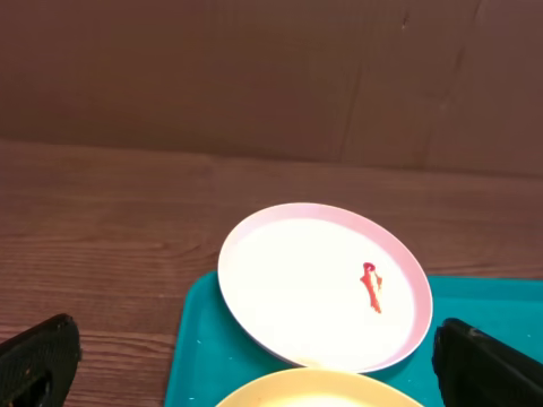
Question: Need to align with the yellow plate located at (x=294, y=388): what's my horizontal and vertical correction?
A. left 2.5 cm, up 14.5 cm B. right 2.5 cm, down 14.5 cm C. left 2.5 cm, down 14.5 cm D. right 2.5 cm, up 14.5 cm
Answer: B. right 2.5 cm, down 14.5 cm

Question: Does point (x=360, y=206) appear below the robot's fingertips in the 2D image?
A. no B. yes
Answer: A. no

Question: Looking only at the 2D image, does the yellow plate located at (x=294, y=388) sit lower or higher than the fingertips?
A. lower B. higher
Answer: A. lower

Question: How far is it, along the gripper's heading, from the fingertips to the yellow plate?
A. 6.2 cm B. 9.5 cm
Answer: B. 9.5 cm

